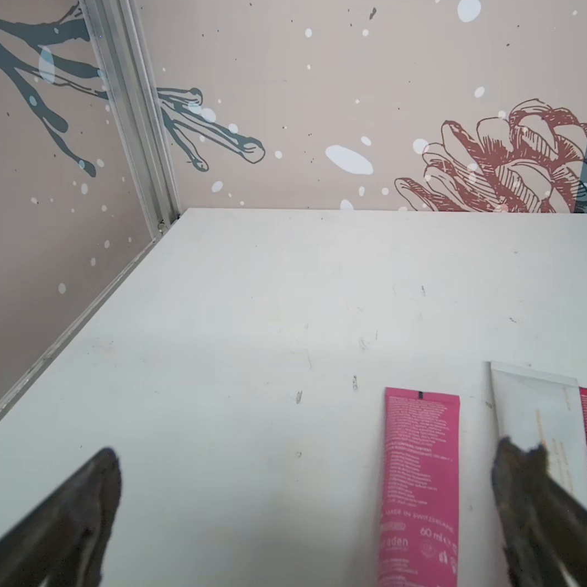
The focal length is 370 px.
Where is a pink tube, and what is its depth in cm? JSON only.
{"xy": [419, 476], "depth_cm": 19.3}
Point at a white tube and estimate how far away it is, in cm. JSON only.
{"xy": [540, 414], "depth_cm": 22.0}
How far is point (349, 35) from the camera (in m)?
0.43
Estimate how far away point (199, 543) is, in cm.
19.1
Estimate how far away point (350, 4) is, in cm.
41.3
